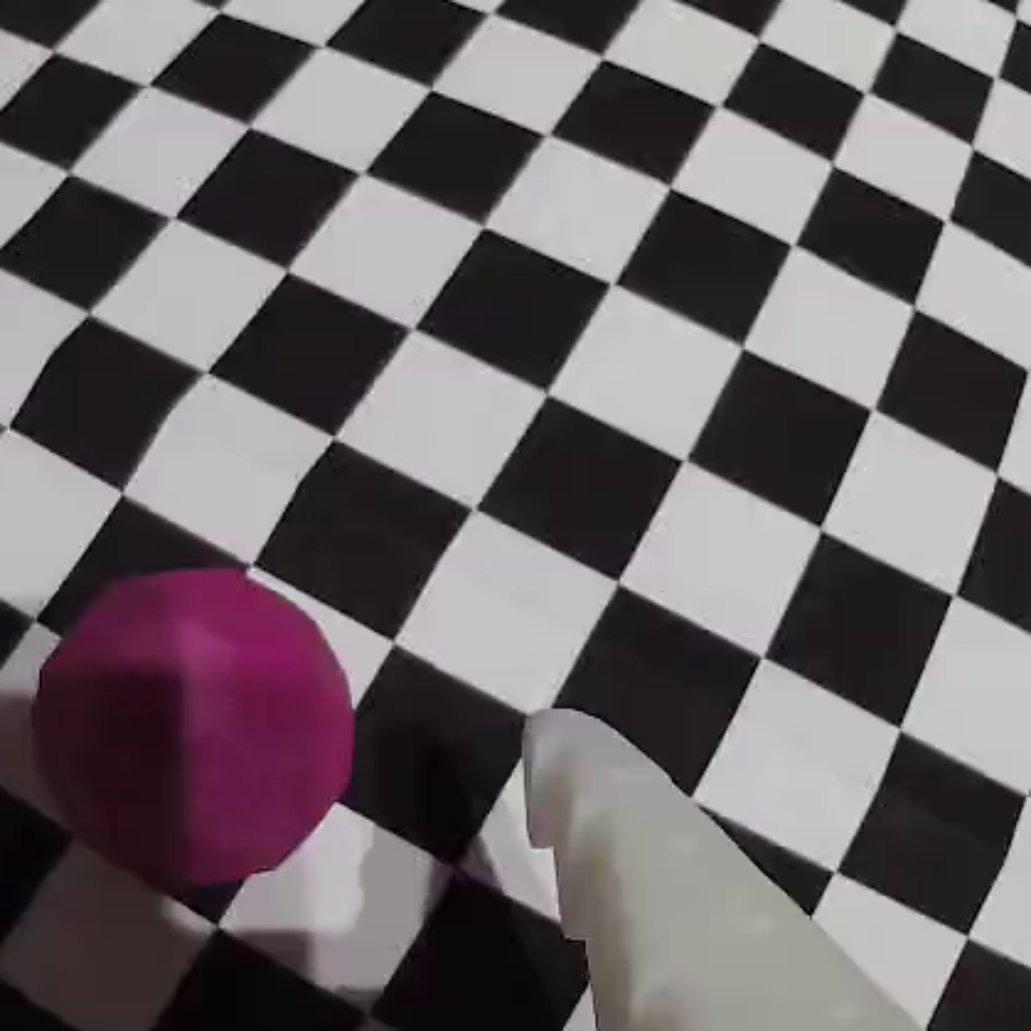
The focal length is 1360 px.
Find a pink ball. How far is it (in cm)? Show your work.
Pixel: (193, 702)
Endpoints: (74, 630), (316, 824)
Span in pixels = √((316 − 74)² + (824 − 630)²) = 310 px
True span ≈ 3.1 cm
Depth = focal length × true span ÷ span in pixels = 1360 × 3.1 ÷ 310 = 13.6 cm
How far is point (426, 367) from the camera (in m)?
0.178
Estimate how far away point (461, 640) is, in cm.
16.2
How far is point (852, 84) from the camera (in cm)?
20.1
